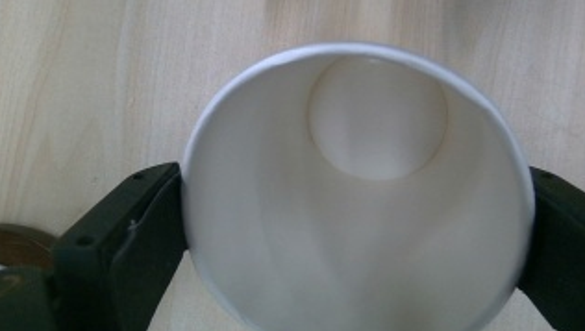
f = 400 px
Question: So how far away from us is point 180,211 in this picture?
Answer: The depth is 9.2 cm.

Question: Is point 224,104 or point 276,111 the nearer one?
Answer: Point 224,104 is closer.

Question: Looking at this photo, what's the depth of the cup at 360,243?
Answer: 12.7 cm, roughly.

